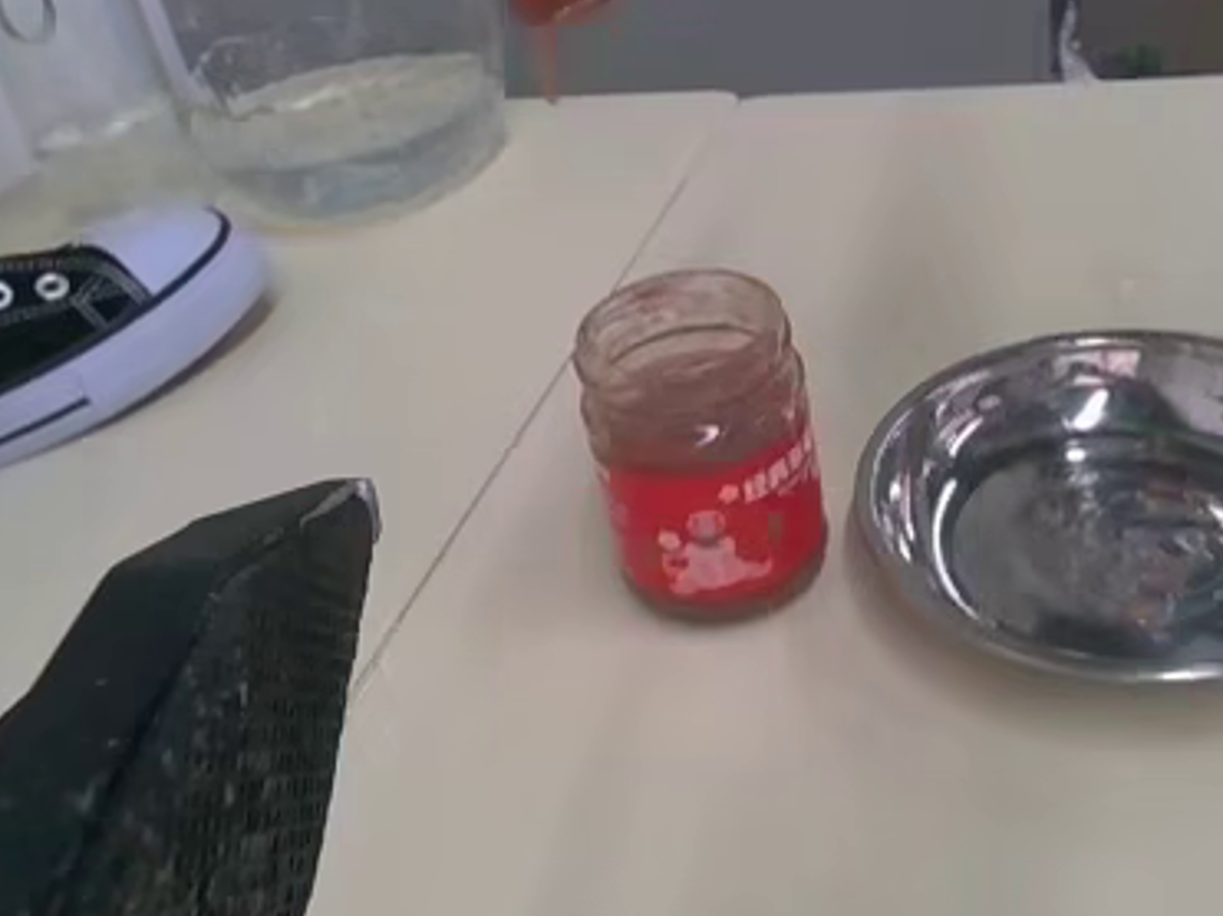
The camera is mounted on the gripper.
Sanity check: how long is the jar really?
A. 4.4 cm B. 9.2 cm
B

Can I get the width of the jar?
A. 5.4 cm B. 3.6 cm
A

